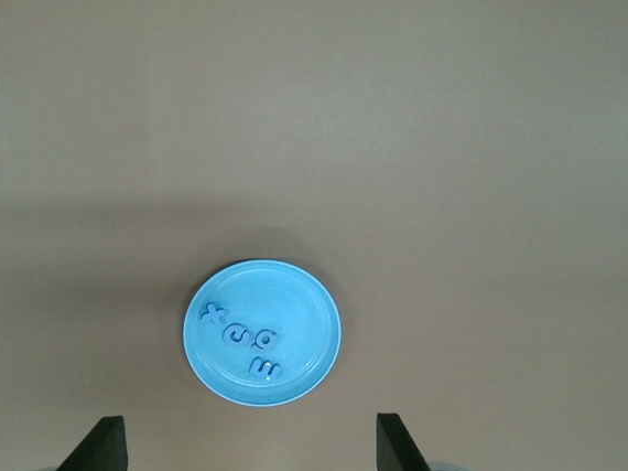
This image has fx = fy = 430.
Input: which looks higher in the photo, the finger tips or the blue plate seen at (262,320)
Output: the blue plate seen at (262,320)
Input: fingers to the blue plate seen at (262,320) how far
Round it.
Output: 39 centimeters
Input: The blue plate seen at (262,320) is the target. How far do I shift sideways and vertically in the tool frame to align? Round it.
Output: left 1 centimeter, then down 5 centimeters
